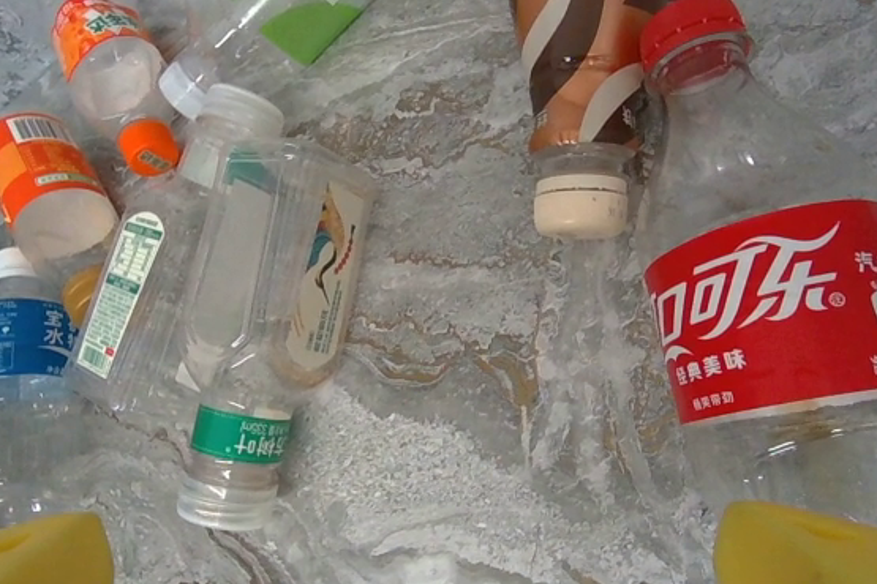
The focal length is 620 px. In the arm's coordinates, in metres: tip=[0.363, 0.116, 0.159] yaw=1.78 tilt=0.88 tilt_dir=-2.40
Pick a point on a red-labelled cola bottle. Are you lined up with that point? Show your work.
Red-labelled cola bottle: pixel (784, 303)
Spot straight below the gripper: (633, 503)
Offset right in the image: about 0.055 m
Offset up in the image: about 0.047 m
Image right, in the arm's axes = (cos(yaw), sin(yaw)) = (cos(1.78), sin(1.78)) = (-0.208, 0.978)
Image up, in the arm's axes = (-sin(yaw), cos(yaw)) = (-0.978, -0.208)
Move = offset right * image right + offset up * image up = 0.055 * (-0.208, 0.978) + 0.047 * (-0.978, -0.208) = (-0.057, 0.044) m
Target = tip + move = (0.363, 0.116) + (-0.057, 0.044) = (0.306, 0.160) m
Length of the move = sqrt((-0.057)^2 + 0.044^2) = 0.072 m
Lined up (within 0.02 m)? 0.072 >= 0.02, so no
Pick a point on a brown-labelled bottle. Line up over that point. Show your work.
Brown-labelled bottle: pixel (594, 19)
Spot straight below the gripper: (633, 503)
Offset right in the image: about 0.018 m, ignoring height (the point only appears left of the landing spot because of the viewpoint)
Offset up in the image: about 0.154 m
Image right, in the arm's axes = (cos(yaw), sin(yaw)) = (cos(1.78), sin(1.78)) = (-0.208, 0.978)
Image up, in the arm's axes = (-sin(yaw), cos(yaw)) = (-0.978, -0.208)
Move = offset right * image right + offset up * image up = 0.018 * (-0.208, 0.978) + 0.154 * (-0.978, -0.208) = (-0.154, -0.014) m
Target = tip + move = (0.363, 0.116) + (-0.154, -0.014) = (0.209, 0.102) m
Length of the move = sqrt((-0.154)^2 + (-0.014)^2) = 0.155 m
Lined up already (within 0.02 m)? 0.155 >= 0.02, so no
